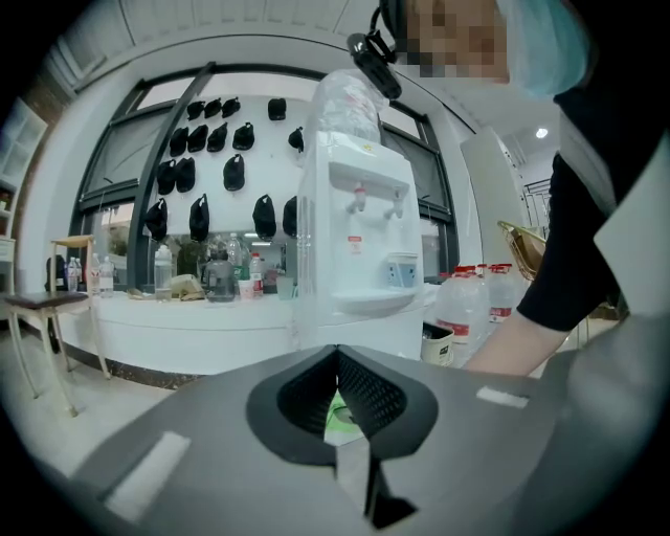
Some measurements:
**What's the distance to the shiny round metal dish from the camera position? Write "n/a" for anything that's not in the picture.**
n/a

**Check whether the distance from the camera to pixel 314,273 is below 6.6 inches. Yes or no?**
no

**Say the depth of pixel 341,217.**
14 inches

